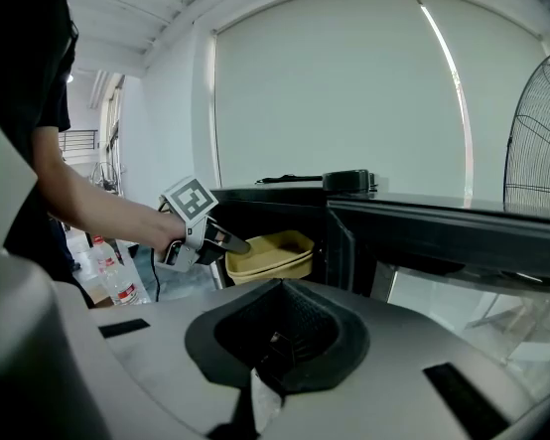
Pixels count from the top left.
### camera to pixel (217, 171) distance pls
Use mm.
That's 1190 mm.

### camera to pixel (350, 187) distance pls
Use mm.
The depth is 104 mm.

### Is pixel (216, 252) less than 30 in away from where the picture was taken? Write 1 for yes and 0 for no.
1

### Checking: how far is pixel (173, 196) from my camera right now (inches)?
I'd estimate 8.2 in.

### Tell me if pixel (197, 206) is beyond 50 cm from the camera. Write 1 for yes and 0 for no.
0

